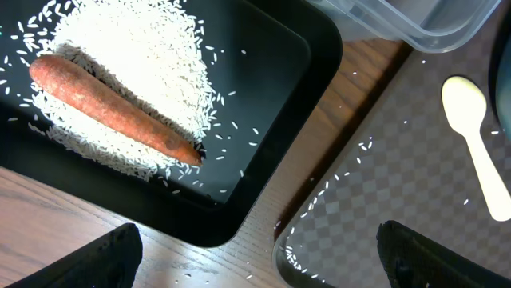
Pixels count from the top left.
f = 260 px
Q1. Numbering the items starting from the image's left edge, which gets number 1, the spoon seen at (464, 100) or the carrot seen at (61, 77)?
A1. the carrot

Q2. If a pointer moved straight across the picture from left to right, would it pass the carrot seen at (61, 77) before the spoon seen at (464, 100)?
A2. yes

